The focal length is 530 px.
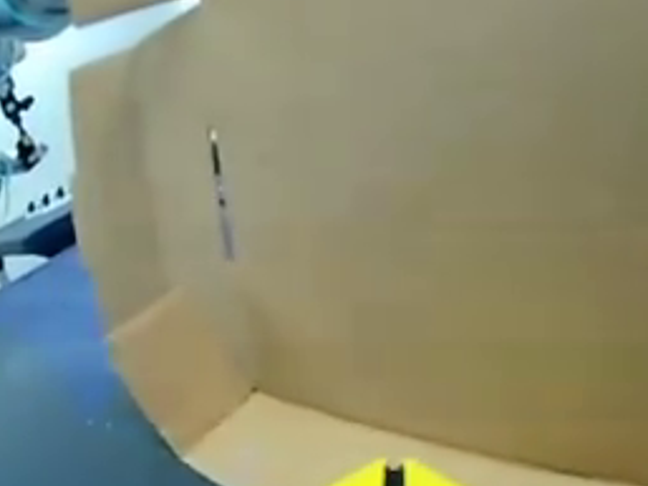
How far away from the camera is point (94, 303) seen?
36.9cm

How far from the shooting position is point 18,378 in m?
0.275

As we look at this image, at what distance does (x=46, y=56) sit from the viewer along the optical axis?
8.516 ft

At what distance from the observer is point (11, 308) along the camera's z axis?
447 mm

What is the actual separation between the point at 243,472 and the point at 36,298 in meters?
0.384

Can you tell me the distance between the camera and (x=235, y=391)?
0.635 ft

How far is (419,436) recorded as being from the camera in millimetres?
144

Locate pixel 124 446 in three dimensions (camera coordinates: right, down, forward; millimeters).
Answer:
(-76, 75, 177)

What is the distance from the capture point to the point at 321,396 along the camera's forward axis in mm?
169

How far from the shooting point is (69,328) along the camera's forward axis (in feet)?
1.082

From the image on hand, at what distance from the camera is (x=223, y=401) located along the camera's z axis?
188mm

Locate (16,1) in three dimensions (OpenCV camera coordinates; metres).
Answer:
(-0.228, -0.175, 0.308)

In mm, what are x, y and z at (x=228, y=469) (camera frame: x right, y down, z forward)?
(-31, 70, 153)
